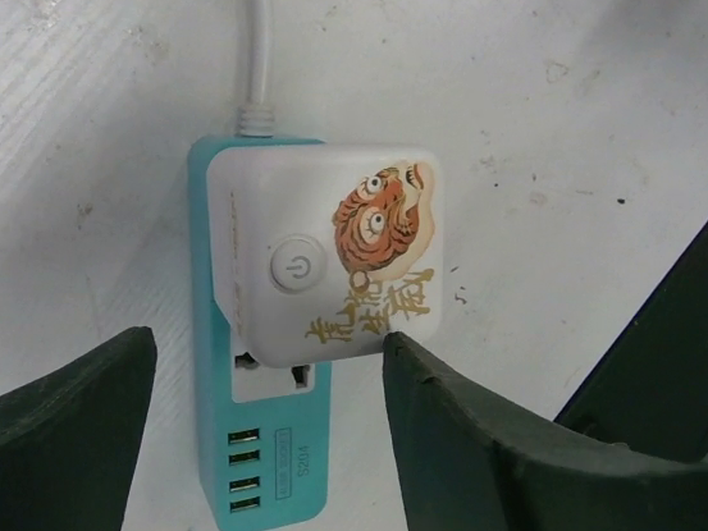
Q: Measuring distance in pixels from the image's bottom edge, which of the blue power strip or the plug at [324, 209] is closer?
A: the blue power strip
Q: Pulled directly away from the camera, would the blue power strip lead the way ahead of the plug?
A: yes
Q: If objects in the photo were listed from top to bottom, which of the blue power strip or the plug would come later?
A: the blue power strip
